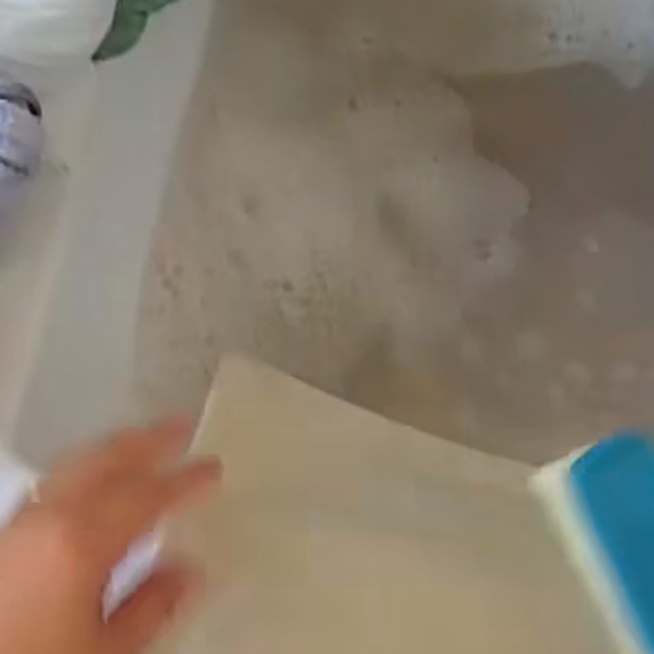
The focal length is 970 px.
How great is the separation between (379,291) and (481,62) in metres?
0.137

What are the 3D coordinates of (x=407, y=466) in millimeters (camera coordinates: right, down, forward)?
(37, 67, 482)

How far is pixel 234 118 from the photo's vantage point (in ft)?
1.716

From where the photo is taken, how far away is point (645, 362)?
0.540m

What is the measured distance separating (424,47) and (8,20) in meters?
0.257

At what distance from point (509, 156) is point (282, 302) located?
14.3cm

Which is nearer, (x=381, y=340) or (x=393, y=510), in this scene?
(x=393, y=510)

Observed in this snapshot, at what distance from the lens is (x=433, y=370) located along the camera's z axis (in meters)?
0.525

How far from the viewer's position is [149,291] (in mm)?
513

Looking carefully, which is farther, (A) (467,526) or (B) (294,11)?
(B) (294,11)

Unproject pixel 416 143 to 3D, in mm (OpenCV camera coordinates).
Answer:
(46, -99, 538)

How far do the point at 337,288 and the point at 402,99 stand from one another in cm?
10.9

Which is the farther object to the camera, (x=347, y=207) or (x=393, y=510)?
(x=347, y=207)

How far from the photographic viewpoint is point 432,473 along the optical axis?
48.0 centimetres

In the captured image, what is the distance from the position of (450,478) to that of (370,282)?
11.4 centimetres

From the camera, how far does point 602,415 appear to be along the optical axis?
0.532 meters

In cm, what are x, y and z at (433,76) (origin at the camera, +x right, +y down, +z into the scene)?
(5.6, -13.6, 54.5)

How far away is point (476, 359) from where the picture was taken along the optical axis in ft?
1.731

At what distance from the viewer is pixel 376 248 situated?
20.99 inches

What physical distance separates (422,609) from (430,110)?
0.261 meters

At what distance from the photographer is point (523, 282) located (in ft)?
1.748
